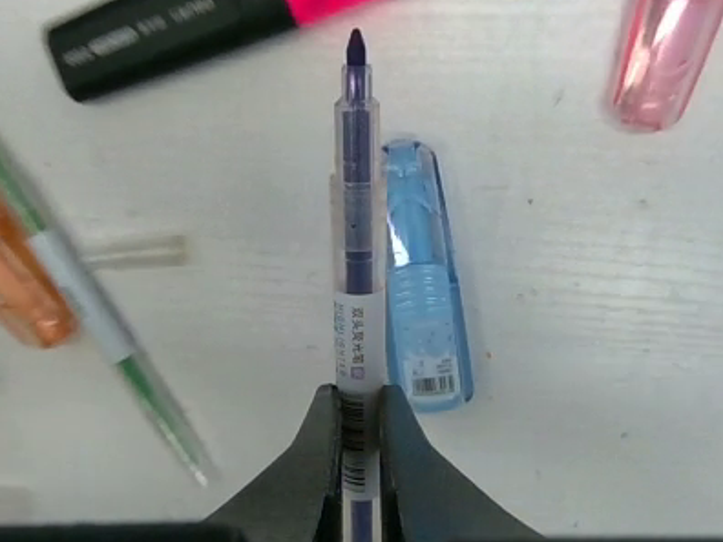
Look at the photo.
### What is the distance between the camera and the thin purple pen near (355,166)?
about 12.3 cm

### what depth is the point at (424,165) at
about 21.4 cm

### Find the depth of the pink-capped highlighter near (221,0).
about 20.2 cm

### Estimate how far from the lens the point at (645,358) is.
about 23.0 cm

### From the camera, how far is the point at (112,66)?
about 21.3 cm

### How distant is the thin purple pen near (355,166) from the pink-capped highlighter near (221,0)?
about 10.5 cm

